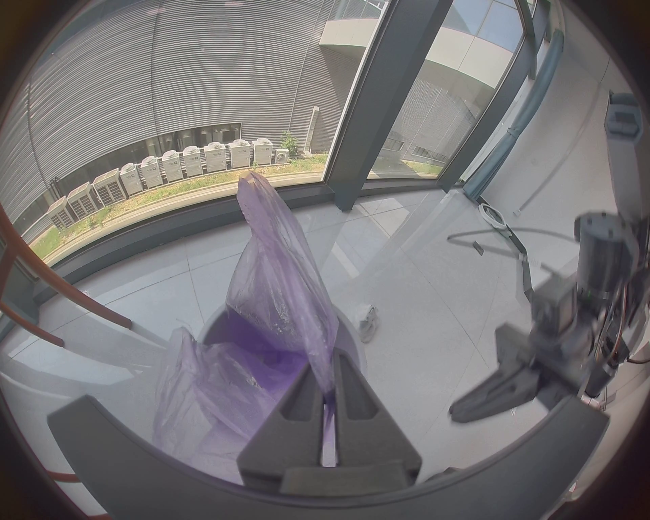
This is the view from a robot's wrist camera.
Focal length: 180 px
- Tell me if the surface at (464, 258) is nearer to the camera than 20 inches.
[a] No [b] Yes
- [a] No
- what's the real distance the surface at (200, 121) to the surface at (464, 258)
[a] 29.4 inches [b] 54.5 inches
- [b] 54.5 inches
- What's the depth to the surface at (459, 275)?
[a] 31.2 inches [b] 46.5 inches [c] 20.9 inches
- [a] 31.2 inches
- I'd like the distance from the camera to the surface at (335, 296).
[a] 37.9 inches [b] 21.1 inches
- [b] 21.1 inches
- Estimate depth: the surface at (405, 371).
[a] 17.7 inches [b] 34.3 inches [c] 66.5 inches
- [a] 17.7 inches
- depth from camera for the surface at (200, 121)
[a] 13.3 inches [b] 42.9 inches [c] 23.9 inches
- [a] 13.3 inches
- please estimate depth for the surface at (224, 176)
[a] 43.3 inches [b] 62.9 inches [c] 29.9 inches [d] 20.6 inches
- [d] 20.6 inches
